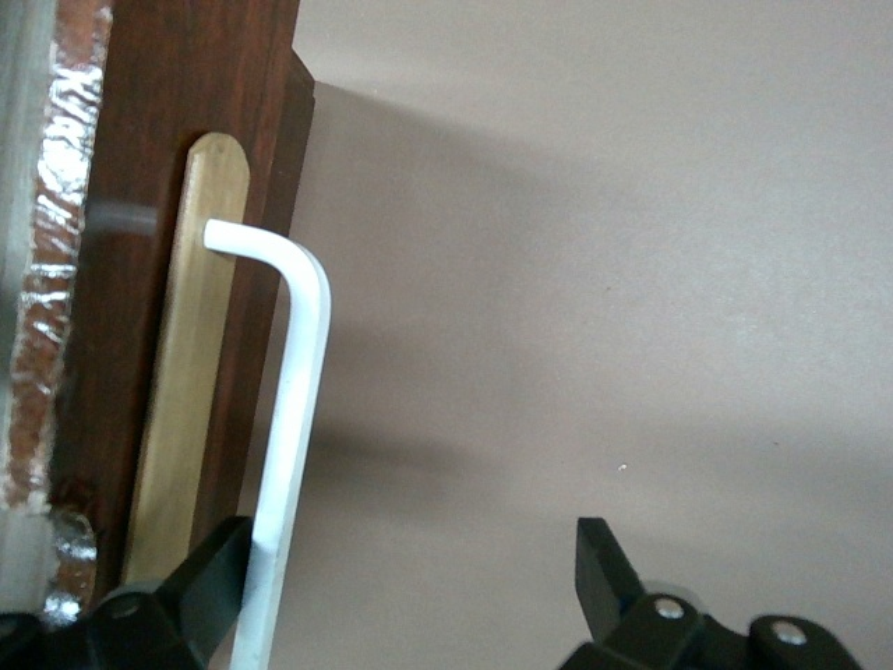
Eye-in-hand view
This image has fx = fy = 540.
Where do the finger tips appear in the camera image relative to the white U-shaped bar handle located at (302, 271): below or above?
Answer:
Below.
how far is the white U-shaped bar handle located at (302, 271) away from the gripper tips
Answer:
89 mm.
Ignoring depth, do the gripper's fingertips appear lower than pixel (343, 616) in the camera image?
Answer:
No.
